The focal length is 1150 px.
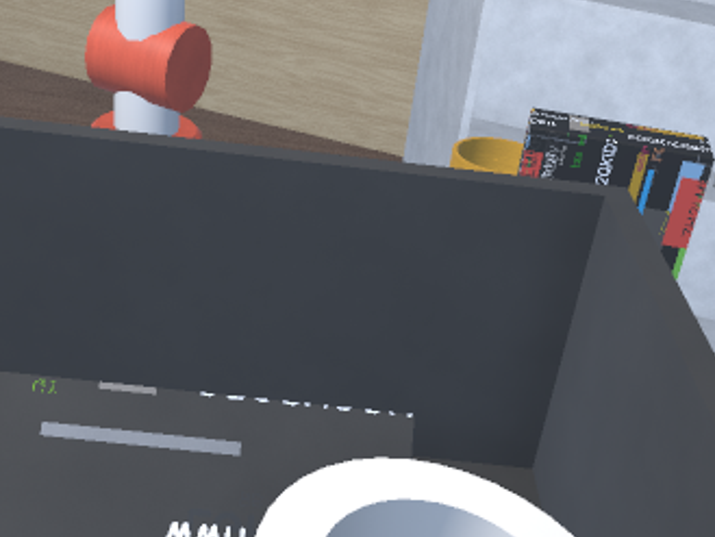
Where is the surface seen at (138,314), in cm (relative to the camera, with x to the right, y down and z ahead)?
(-11.4, 2.4, 59.6)

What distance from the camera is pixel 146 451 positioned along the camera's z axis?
39.4 cm

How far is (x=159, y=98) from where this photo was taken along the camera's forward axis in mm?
889

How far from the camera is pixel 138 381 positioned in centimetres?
61.6

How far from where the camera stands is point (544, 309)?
0.599m

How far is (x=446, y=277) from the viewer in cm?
58.9

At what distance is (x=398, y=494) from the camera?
349 millimetres

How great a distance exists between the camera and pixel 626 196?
57.2cm

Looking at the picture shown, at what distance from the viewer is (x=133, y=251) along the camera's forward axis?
0.580 metres

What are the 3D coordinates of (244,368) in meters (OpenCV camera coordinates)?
(-0.060, 0.053, 0.613)

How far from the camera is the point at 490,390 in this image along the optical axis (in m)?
0.621
